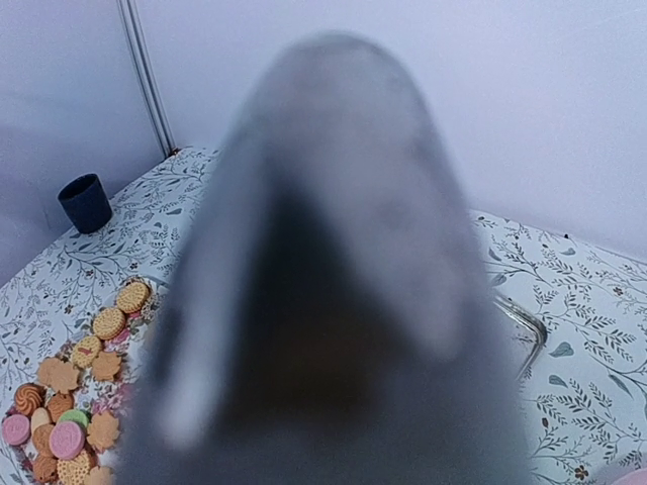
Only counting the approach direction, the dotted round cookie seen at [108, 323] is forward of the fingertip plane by 22.7 centimeters.
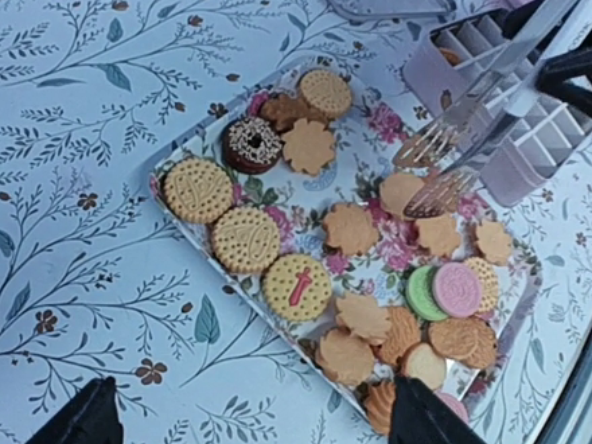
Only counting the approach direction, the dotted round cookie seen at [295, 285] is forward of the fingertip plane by 18.0 centimeters.
